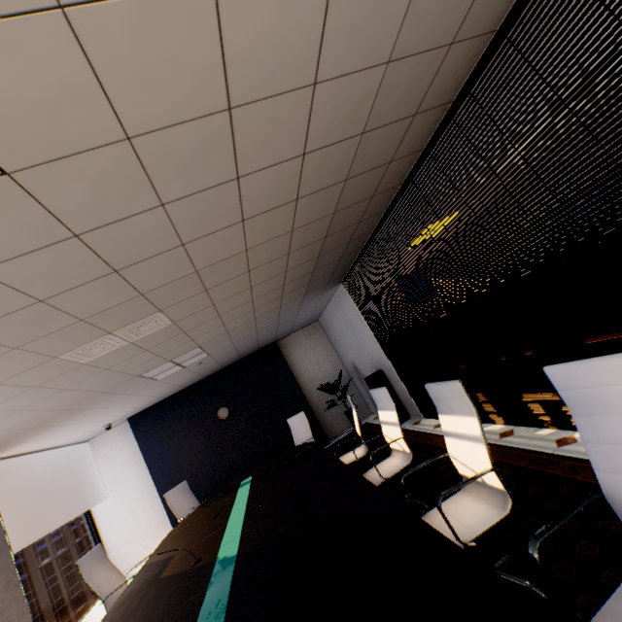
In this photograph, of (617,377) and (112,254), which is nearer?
(617,377)

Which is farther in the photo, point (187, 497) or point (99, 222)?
point (187, 497)

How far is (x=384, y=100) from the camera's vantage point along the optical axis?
6.88 ft

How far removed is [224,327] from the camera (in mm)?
4859

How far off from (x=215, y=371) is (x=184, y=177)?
22.3 ft

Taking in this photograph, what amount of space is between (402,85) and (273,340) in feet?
22.4

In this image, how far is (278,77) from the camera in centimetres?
154

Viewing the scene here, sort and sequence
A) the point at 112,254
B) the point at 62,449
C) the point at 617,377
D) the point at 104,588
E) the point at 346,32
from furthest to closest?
the point at 62,449
the point at 104,588
the point at 112,254
the point at 346,32
the point at 617,377

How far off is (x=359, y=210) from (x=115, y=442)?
7864 mm

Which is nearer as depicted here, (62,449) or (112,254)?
(112,254)

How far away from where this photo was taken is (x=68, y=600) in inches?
2015

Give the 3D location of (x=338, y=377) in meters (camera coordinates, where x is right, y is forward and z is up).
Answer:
(0.71, 7.94, -1.70)

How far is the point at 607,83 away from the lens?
173 centimetres

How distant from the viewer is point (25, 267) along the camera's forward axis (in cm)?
180

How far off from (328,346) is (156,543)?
20.1 ft

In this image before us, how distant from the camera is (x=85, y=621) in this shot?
17.5ft

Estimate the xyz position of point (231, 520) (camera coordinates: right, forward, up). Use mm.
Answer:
(-866, 3398, -2289)

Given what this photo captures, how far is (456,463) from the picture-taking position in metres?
2.24

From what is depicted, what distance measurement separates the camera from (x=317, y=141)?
83.4 inches

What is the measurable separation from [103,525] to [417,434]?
7240 millimetres

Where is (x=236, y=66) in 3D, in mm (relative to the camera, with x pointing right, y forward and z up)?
(-333, 1394, 1095)

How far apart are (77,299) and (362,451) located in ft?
12.3

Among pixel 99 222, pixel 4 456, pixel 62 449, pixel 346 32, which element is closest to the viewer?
pixel 346 32
